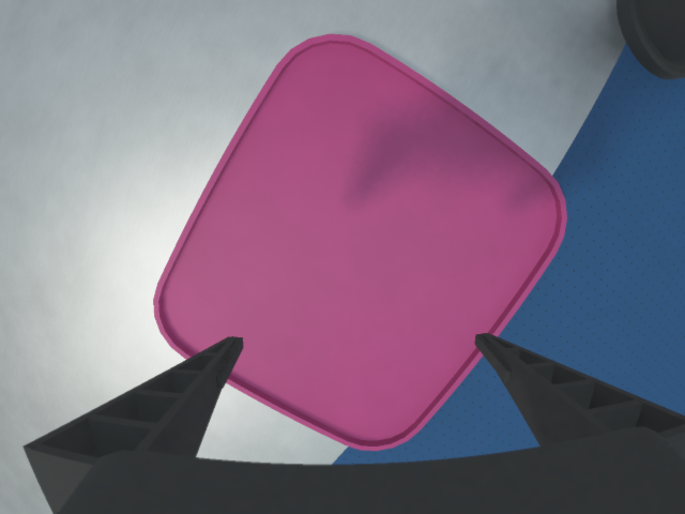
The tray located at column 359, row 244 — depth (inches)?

approx. 10.3 inches

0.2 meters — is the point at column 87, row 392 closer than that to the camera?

no

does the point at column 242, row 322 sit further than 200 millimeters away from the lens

yes

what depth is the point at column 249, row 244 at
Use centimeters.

approx. 26.1 centimeters

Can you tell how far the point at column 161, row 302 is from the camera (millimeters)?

approx. 268 millimeters

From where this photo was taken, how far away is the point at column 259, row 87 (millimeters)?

approx. 240 millimeters

